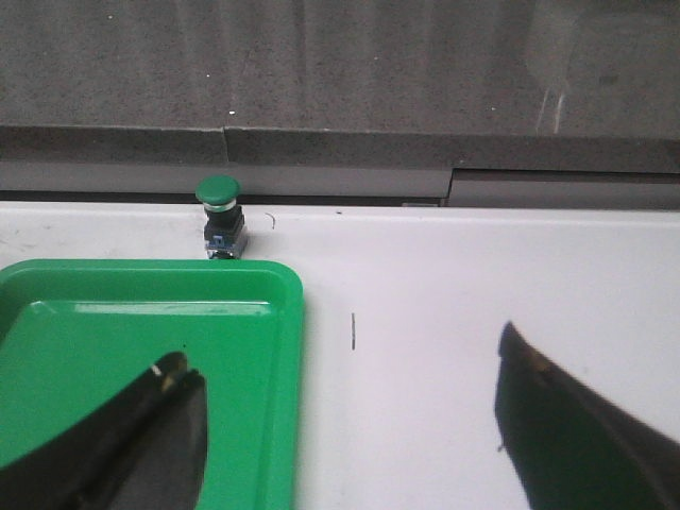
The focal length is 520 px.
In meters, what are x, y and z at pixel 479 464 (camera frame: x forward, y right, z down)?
(0.358, 0.097, 0.151)

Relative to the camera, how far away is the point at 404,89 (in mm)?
566

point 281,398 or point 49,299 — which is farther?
point 49,299

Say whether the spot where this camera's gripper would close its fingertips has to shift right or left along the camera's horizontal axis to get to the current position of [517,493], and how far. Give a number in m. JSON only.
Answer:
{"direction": "right", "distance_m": 0.115}

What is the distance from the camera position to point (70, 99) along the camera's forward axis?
21.10 inches

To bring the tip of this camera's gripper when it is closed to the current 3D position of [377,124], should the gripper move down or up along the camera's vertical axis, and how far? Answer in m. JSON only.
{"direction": "up", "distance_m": 0.147}

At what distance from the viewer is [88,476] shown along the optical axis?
0.070 metres

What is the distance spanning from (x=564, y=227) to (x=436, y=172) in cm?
14.5

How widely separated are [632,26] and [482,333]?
0.545 meters

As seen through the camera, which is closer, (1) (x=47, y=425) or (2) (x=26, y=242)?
(1) (x=47, y=425)

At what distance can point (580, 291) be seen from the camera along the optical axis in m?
0.478

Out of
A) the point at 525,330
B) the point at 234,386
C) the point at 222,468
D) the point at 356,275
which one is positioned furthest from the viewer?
the point at 356,275

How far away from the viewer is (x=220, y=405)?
38.4 centimetres

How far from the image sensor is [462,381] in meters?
0.405

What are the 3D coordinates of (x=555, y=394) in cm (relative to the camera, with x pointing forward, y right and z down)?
(8.9, 3.7, 2.6)

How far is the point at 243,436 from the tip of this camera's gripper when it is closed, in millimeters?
279

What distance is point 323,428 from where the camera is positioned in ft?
1.228

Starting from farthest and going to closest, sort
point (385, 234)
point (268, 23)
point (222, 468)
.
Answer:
point (268, 23), point (385, 234), point (222, 468)

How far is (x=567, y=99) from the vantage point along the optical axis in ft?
1.822

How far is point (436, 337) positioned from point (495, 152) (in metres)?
0.195

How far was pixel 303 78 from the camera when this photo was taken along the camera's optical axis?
0.584 meters

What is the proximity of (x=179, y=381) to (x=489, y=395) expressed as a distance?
0.341m

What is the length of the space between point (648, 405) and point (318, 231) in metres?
0.318

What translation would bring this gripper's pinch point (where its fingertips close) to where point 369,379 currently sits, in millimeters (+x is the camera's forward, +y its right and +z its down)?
(289, 22, 74)

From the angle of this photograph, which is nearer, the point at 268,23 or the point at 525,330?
the point at 525,330

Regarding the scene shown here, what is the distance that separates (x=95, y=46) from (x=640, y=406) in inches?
26.42

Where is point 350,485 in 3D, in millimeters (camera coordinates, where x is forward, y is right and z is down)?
(346, 9, 159)
